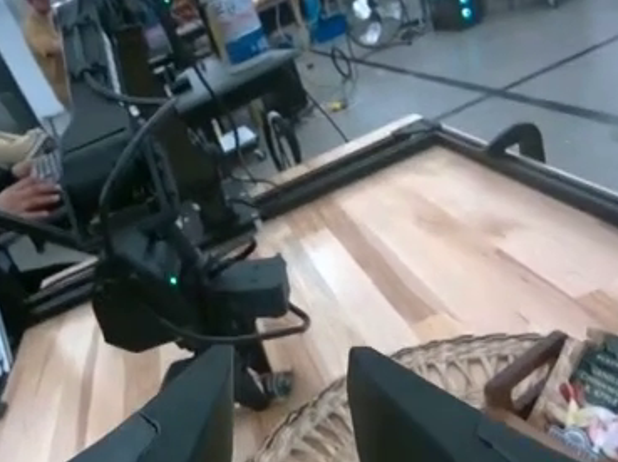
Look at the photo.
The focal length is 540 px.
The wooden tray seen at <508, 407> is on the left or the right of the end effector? Should be right.
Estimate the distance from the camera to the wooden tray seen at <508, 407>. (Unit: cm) 34.3 centimetres.
